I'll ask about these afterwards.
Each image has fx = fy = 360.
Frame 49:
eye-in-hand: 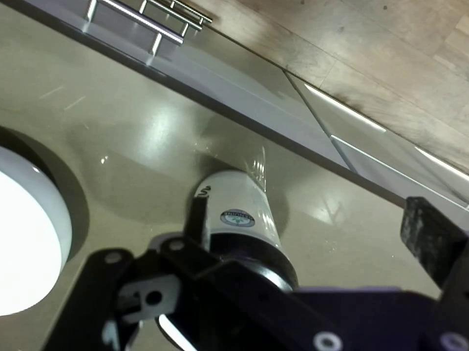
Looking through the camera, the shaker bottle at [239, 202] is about 27.2 cm away.
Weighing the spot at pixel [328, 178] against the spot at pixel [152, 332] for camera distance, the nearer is the spot at pixel [328, 178].
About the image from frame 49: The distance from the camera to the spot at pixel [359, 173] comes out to 40.1 cm.
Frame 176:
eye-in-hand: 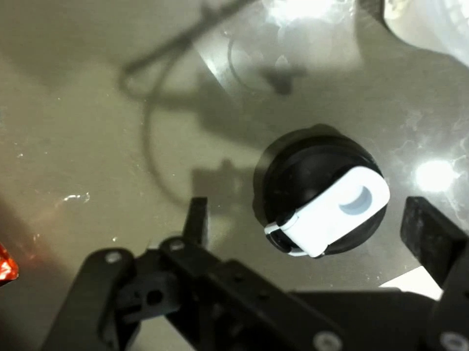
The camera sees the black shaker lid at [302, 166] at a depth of 26.0 cm.
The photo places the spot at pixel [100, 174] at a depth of 31.6 cm.
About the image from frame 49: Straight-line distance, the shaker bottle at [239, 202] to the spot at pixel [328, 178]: 11.3 cm.
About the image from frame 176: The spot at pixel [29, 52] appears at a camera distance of 28.6 cm.
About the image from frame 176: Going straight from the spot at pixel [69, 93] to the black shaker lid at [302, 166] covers 19.6 cm.
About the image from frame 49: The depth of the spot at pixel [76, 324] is 8.3 cm.
